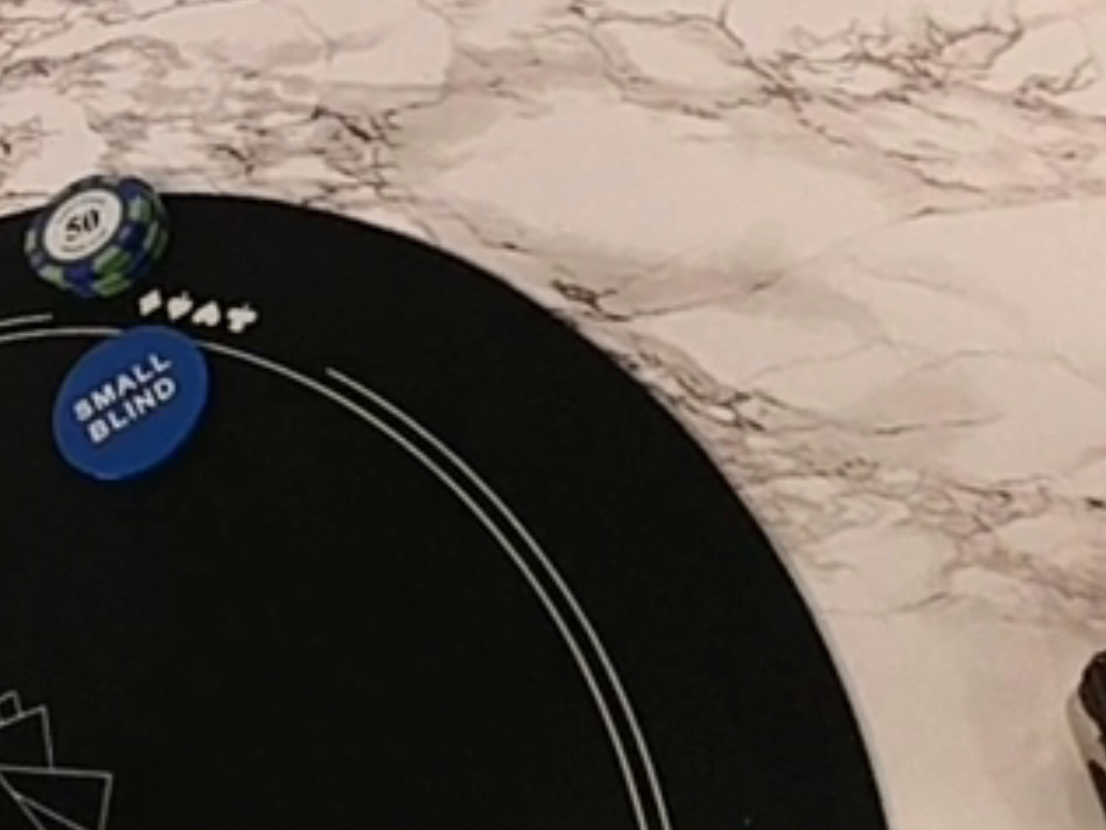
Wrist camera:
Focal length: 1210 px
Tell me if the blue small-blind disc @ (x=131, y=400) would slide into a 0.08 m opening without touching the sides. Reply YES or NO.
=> YES
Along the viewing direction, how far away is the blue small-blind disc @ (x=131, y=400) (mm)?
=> Looks like 331 mm.
